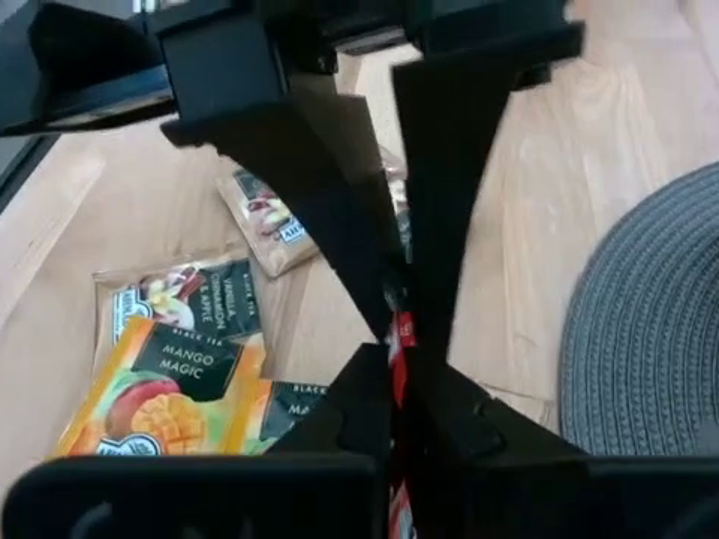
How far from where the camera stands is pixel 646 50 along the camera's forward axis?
0.345 metres

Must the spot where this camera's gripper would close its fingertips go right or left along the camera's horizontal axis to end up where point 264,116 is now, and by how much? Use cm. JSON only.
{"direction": "left", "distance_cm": 2.4}

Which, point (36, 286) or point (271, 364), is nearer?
point (271, 364)

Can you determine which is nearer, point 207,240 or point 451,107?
point 451,107

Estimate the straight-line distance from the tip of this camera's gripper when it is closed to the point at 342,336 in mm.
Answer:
111

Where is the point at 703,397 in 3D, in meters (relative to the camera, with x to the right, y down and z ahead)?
(0.138, 0.052, 0.199)

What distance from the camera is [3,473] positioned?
0.608ft

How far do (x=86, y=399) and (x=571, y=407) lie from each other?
203 millimetres

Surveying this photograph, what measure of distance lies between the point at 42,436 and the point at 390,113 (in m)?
0.255

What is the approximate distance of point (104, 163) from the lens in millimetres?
291

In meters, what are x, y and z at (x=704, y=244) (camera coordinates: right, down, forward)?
(0.170, -0.012, 0.243)

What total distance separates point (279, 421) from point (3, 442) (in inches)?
4.55

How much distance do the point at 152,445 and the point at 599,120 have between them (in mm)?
302

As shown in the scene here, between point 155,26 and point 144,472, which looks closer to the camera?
point 144,472

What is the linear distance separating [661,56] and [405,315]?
1.106 ft

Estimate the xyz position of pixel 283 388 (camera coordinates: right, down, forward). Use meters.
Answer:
(-0.032, 0.050, 0.201)

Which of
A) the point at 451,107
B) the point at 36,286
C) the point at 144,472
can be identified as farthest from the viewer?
the point at 36,286

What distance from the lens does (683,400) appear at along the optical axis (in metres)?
0.198

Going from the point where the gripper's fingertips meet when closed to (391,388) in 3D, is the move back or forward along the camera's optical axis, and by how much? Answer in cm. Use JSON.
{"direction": "back", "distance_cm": 2.9}

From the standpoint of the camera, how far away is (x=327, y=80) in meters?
0.109

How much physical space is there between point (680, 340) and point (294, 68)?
0.676 ft

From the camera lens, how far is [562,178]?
10.75 inches

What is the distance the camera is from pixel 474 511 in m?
0.058

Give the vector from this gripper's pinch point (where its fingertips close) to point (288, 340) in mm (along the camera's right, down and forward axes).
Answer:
(-39, 13, 109)

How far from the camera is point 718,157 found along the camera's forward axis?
279 millimetres

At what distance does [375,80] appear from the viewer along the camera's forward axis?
333mm

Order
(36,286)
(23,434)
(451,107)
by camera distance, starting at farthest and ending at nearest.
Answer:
(36,286) > (23,434) > (451,107)
